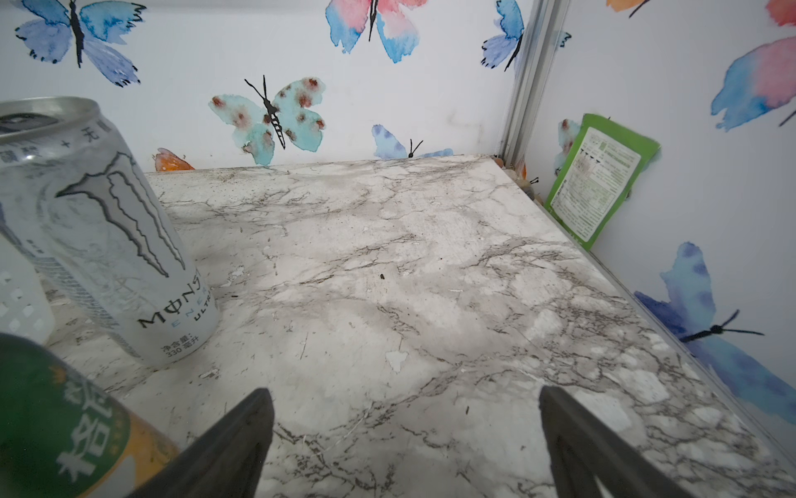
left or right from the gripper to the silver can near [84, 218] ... left
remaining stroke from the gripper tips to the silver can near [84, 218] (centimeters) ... 5.4
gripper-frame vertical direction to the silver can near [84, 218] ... up
